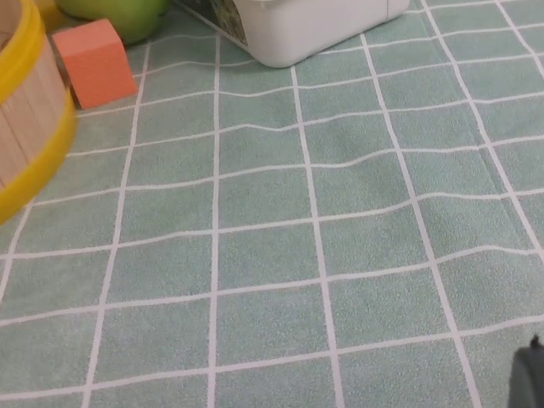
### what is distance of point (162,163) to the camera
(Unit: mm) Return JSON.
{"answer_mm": 370}

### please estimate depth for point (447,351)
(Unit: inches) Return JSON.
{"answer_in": 10.0}

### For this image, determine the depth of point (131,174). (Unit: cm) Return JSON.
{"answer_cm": 36.7}

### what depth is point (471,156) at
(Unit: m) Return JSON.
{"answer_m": 0.341}

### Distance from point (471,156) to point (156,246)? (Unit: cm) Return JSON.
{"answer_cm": 16.1}

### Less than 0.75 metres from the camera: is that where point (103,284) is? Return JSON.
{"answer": true}

